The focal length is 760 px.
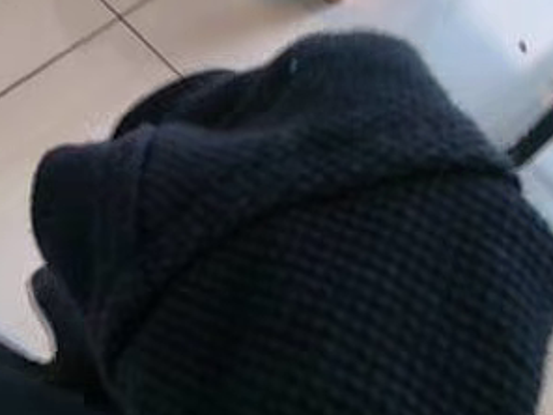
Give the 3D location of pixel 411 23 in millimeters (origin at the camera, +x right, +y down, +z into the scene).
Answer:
(173, -237, 999)

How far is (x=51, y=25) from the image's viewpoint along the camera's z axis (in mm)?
861

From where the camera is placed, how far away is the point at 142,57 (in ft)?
2.908

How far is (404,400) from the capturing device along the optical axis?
0.239 feet

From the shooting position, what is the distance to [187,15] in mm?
906

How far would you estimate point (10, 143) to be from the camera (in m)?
0.796

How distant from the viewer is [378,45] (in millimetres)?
90

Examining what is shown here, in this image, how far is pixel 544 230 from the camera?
0.077 metres

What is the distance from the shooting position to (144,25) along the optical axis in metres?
0.884

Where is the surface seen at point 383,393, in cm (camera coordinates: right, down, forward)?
(1.0, 1.7, 7.2)

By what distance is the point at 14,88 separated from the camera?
0.824 metres
